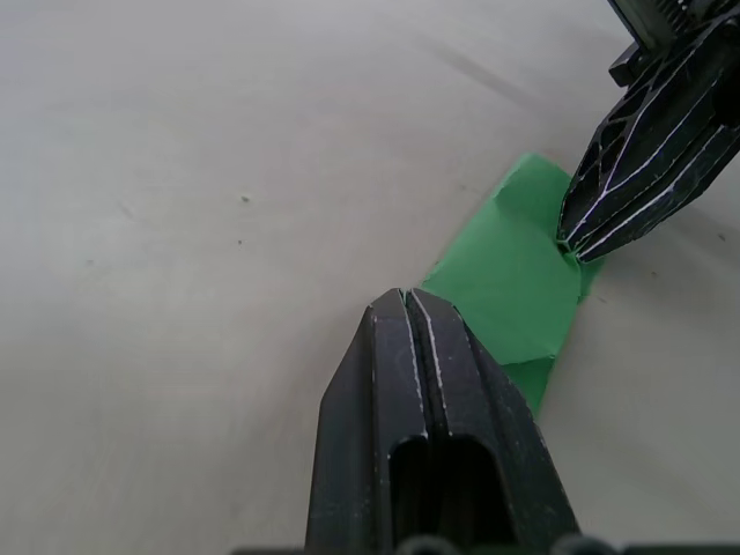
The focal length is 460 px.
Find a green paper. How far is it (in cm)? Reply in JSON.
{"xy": [515, 288], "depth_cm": 11.9}
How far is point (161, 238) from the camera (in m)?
0.113
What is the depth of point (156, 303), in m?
0.103
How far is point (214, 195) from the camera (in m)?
0.124
